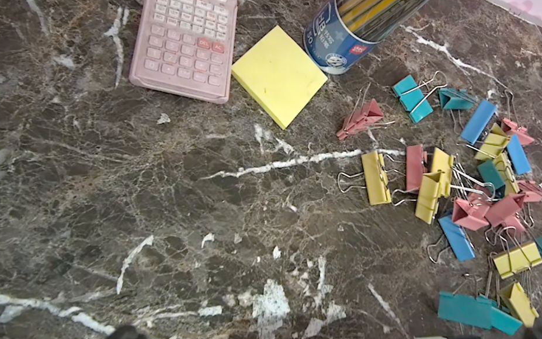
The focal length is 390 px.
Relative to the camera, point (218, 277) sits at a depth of 34.0 cm.
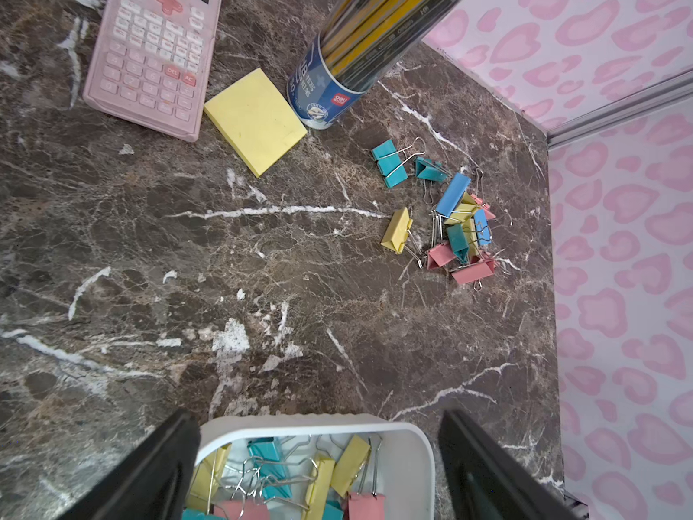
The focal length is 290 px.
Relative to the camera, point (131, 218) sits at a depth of 21.8 cm.
